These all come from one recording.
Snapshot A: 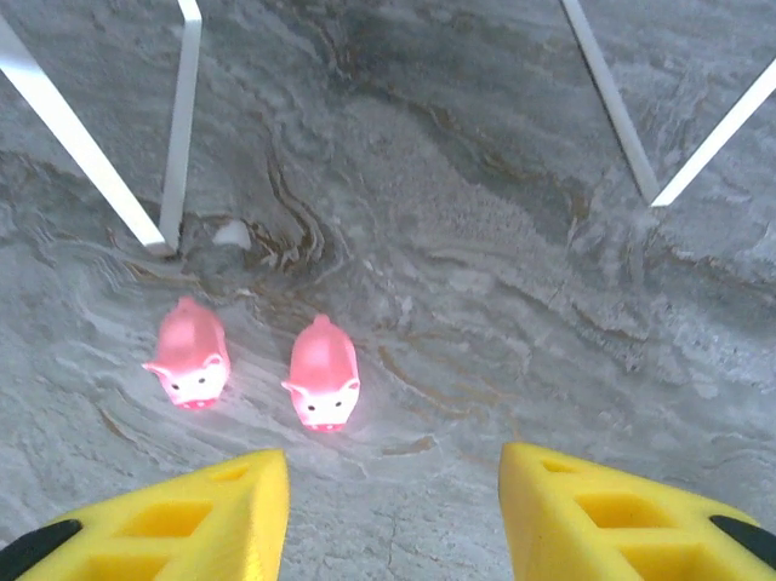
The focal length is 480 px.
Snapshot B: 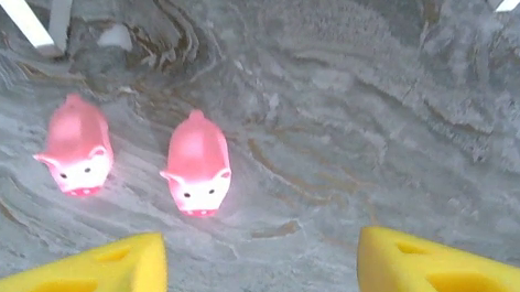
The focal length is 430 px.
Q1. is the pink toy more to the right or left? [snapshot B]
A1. left

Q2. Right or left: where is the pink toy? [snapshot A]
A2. left

